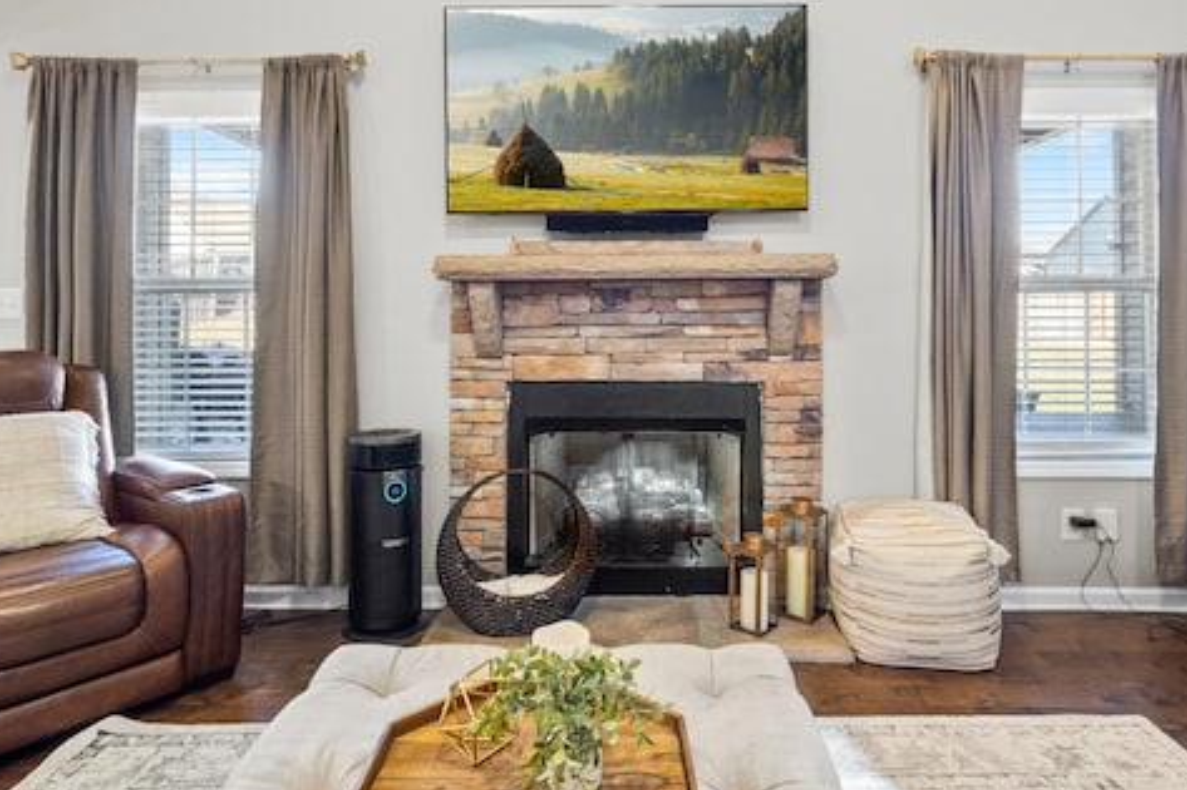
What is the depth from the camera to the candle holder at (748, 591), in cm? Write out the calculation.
Edges: (749, 533), (751, 636)
Physical span across the line of sight ≈ 38.0 cm
Span in the image = √((751 - 749)² + (636 - 533)²) = 103 px
Focal length ≈ 820 px
Depth = focal length × physical span / span in the image = 820 × 38.0 / 103 = 302.5 cm
